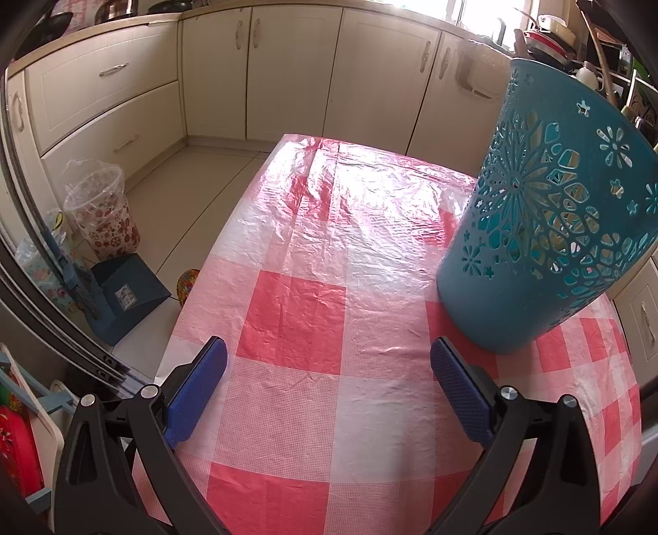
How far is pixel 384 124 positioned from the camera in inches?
35.61

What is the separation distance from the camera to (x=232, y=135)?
105.9cm

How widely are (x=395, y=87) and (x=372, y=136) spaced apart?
0.24 metres

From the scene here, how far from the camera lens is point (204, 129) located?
104.6 centimetres

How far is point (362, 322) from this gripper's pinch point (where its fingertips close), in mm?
25

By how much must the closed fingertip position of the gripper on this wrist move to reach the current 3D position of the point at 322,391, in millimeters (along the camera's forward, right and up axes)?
(-16, -2, -27)

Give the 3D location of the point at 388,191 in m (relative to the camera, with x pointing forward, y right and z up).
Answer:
(0.237, 0.060, 0.074)

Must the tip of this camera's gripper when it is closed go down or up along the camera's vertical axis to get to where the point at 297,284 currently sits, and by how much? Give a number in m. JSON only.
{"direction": "up", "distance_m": 0.024}

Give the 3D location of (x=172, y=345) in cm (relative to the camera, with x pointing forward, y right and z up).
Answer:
(11.0, -8.1, -4.1)

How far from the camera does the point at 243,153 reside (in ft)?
3.60

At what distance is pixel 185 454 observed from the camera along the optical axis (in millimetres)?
78

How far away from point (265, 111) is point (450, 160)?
0.84m

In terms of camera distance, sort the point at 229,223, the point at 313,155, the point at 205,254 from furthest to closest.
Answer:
the point at 205,254
the point at 313,155
the point at 229,223

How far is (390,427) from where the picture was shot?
4.19 inches

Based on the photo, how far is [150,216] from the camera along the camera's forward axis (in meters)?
0.77

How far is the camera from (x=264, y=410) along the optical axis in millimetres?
103

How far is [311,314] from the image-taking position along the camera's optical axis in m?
0.14

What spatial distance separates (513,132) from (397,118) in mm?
974

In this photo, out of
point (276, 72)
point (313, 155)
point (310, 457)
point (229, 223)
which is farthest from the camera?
point (276, 72)

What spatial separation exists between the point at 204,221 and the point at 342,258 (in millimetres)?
768

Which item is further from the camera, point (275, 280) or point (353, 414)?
point (275, 280)

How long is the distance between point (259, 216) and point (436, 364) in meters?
0.15

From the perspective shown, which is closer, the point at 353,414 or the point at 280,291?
the point at 353,414

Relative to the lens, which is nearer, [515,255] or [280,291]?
[515,255]

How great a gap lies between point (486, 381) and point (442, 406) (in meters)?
0.06

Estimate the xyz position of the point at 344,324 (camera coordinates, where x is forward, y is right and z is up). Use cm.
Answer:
(14.2, 1.0, -3.2)

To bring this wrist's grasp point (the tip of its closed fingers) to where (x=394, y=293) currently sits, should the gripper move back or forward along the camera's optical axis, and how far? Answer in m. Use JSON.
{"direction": "forward", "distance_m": 0.031}
